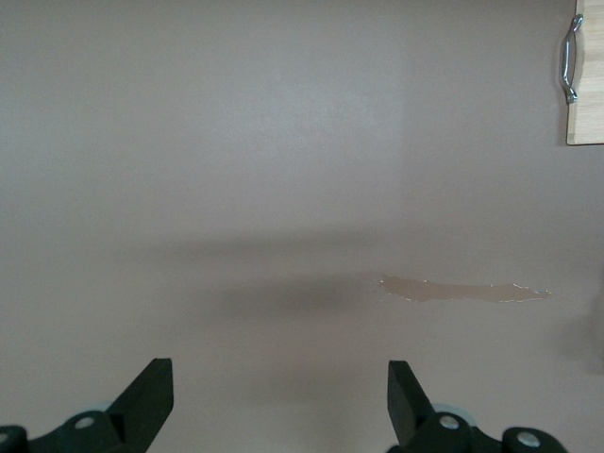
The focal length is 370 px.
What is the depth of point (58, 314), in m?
0.57
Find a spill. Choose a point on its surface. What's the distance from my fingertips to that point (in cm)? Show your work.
Where the fingertips would meet: at (281, 368), depth ≈ 16.4 cm
Spill: at (413, 290), depth ≈ 58.0 cm
Forward = object depth − fingertip depth = 58.0 − 16.4 = 41.6 cm
Right of the fingertips ≈ 18.3 cm
Down from the fingertips ≈ 3.2 cm
Straight-line distance = √(forward² + right² + down²) = √(41.6² + 18.3² + 3.2²) = 45.6 cm
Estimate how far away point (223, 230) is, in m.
0.55
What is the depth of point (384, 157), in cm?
54.2
